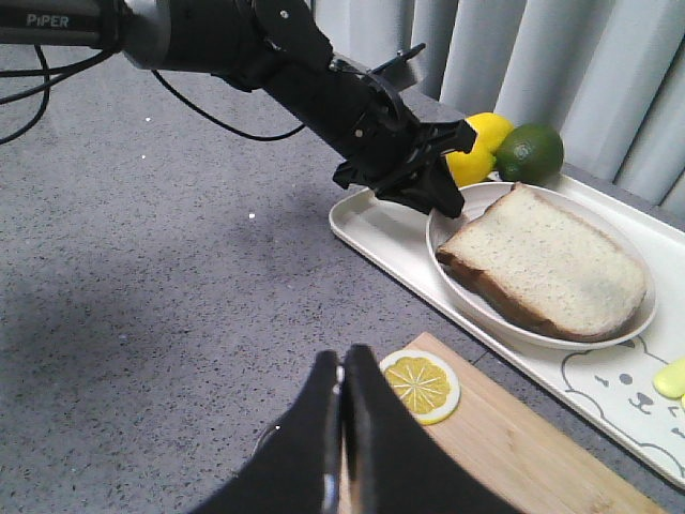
Prompt: Considering the gripper fingers open to 33 centimetres, is the bread too wide to fit between them? Format: JSON
Response: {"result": false}

Prompt: Tell me the move, in the camera's own directions (left/right, up/down, forward/back), that brings the bread at <552, 273> to where the round white dish at <478, 195> is. (in cm) Count left and down and forward as positive. Format: JSON
Response: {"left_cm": 2.7, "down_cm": -7.2, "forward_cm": 11.6}

